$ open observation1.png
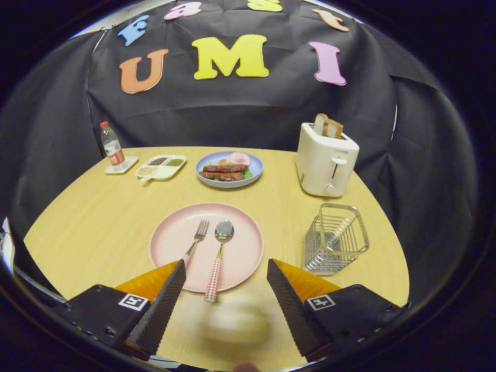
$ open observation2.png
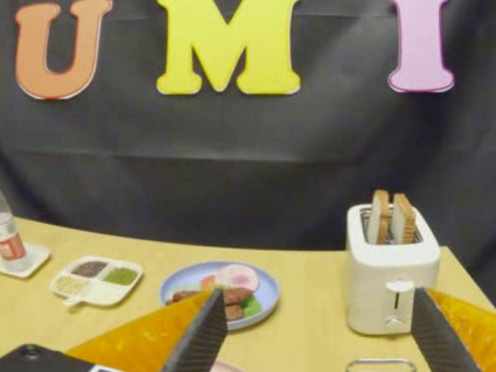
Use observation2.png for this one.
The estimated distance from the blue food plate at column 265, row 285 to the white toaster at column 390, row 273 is 256 mm.
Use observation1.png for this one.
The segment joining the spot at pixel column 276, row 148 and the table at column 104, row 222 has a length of 762 mm.
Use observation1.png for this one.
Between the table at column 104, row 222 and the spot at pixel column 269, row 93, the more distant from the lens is the spot at pixel column 269, row 93.
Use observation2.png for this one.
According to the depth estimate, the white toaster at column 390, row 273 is 439 mm from the camera.
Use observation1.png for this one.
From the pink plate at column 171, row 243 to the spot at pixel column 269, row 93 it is 733 mm.
